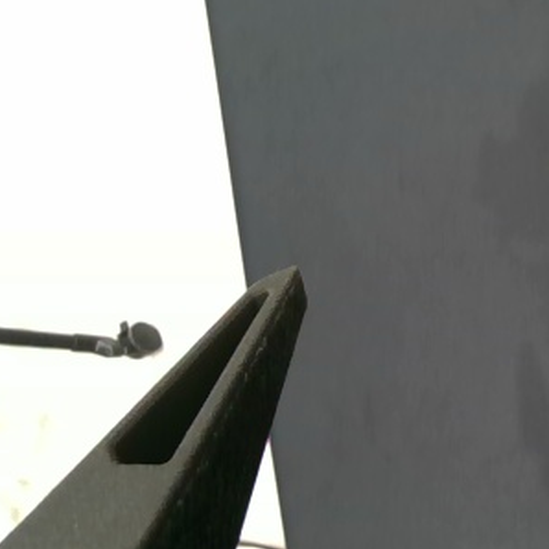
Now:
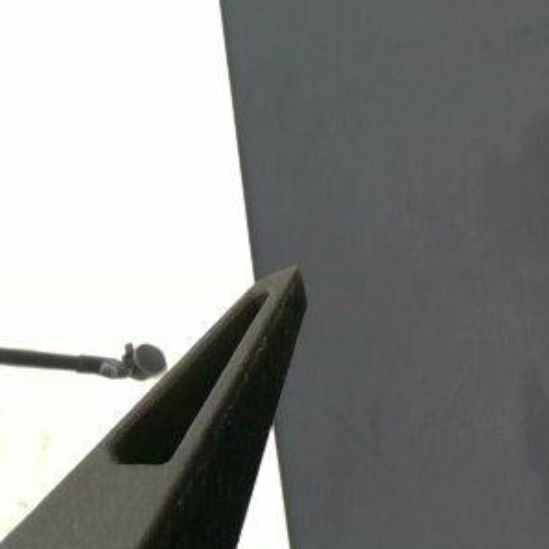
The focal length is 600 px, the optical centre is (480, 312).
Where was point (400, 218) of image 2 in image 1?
[393, 197]
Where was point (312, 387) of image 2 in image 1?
[304, 372]
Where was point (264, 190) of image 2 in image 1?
[252, 168]
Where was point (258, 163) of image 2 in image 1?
[245, 139]
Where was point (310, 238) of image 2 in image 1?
[300, 218]
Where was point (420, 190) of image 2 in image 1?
[414, 168]
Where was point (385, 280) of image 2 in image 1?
[378, 262]
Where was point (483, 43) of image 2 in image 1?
[478, 11]
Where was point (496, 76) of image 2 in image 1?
[492, 47]
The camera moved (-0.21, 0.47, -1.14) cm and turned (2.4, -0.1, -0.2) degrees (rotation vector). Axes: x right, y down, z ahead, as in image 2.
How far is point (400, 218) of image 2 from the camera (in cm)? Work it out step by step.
In image 1: (393, 197)
Lens distortion: small
Corrected for the turn = (393, 197) rotated by (-2.4, 0.1, 0.2) degrees = (395, 223)
Shift in x = 395 - 400 = -5 px, too small to triangulate
Depth: about 38.3 cm
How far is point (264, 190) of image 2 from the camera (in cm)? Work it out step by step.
In image 1: (252, 168)
Lens distortion: small
Corrected for the turn = (252, 168) rotated by (-2.4, 0.1, 0.2) degrees = (256, 194)
Shift in x = 256 - 264 = -8 px, too small to triangulate
Depth: about 41.5 cm
